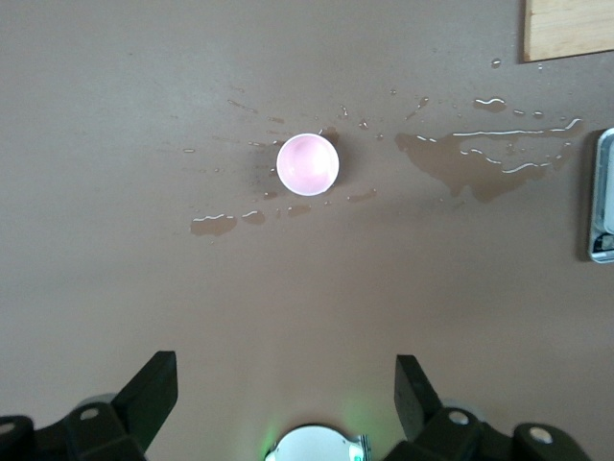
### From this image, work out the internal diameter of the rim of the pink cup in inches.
2.7 inches

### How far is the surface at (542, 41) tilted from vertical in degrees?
88°

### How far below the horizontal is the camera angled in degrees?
72°

